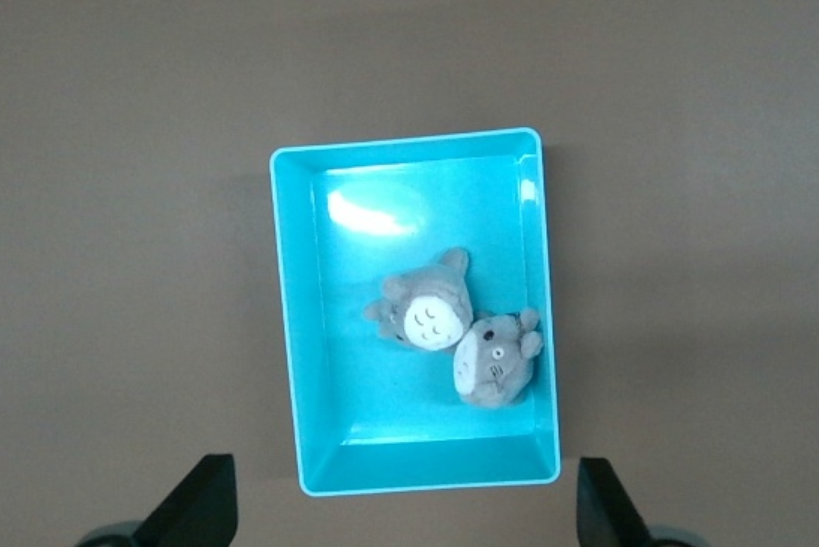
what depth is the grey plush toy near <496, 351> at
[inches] 21.6 inches, roughly.
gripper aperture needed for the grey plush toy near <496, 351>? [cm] About 7.6 centimetres, judging by the image.
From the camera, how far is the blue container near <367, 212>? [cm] Its depth is about 61.6 centimetres.
